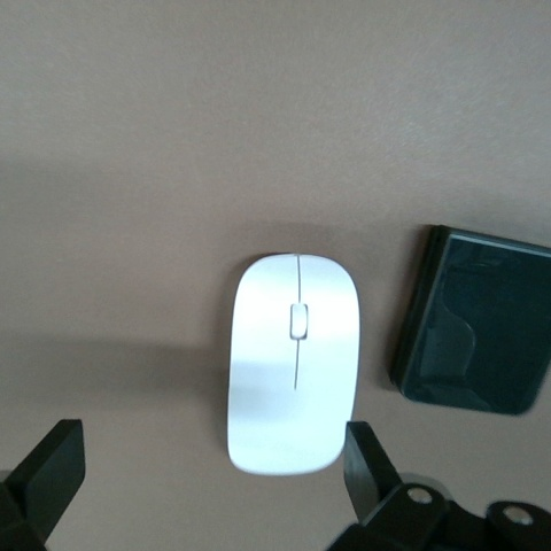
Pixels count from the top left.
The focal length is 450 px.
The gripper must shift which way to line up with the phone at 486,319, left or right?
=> right
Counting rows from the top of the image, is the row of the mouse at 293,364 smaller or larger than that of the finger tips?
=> smaller
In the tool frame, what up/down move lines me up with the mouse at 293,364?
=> 2.4 cm up
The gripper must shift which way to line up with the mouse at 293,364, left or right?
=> right
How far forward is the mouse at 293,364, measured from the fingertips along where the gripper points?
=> 2.9 cm
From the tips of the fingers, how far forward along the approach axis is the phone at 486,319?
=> 4.3 cm
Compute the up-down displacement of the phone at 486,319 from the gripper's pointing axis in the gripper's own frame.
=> 4.1 cm up
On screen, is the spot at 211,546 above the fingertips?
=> no
